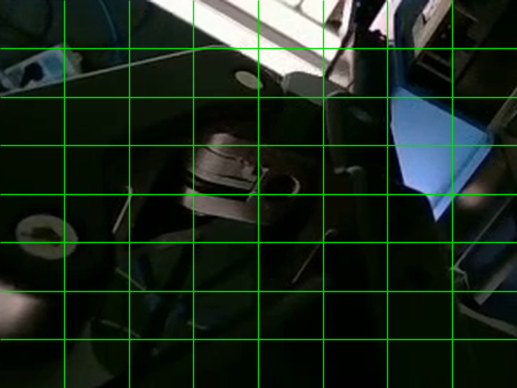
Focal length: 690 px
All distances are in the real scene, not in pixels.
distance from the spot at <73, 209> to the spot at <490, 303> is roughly 72 mm
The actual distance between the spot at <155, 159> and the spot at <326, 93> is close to 41 mm.
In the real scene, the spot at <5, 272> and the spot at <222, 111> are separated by 44 mm, point to point.
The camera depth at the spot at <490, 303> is 115 mm.
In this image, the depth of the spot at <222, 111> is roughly 103 mm.
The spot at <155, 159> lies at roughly 98 mm from the camera.
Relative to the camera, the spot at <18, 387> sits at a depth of 71 mm.
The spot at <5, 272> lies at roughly 69 mm from the camera.
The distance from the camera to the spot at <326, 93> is 126 mm.
